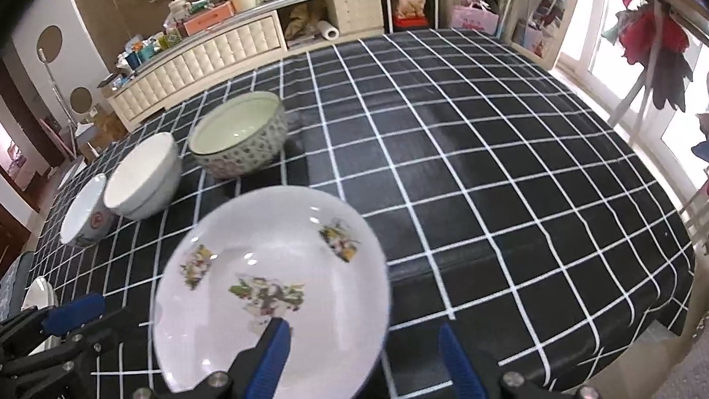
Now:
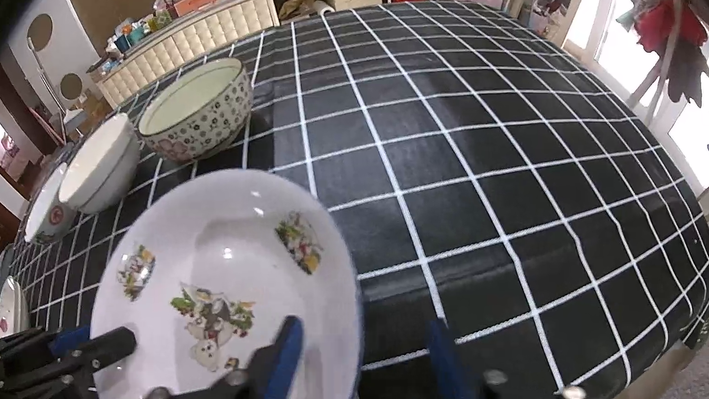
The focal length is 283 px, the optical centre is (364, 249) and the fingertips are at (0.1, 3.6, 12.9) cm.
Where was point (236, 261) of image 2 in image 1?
[286, 255]
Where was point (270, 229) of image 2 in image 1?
[314, 230]
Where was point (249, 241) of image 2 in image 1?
[296, 240]
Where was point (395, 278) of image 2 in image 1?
[408, 265]
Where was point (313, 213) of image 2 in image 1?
[351, 218]
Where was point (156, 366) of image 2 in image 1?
[218, 339]
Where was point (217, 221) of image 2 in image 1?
[269, 225]
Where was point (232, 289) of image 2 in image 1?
[284, 276]
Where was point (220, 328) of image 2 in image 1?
[275, 306]
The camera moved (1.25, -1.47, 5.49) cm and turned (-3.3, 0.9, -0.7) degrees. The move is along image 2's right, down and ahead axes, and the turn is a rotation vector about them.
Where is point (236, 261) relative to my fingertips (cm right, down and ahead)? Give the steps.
Match in image 1: (286, 255)
Lens distortion: too large to triangulate
Estimated depth ≈ 14.9 cm
Right of the camera ≈ -7.3 cm
Down from the camera ≈ 0.7 cm
Offset = (right, down, depth) - fingertips = (-7.3, 0.7, 14.9) - (0.1, 3.6, 12.9) = (-7.4, -2.9, 2.0) cm
Between the fingers? no
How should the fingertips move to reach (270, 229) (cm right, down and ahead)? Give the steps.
Match in image 1: (314, 230)
Lens distortion: too large to triangulate
Estimated depth ≈ 14.8 cm
Right of the camera ≈ -5.2 cm
Down from the camera ≈ -1.1 cm
Offset = (right, down, depth) - fingertips = (-5.2, -1.1, 14.8) - (0.1, 3.6, 12.9) = (-5.3, -4.7, 1.9) cm
Between the fingers? no
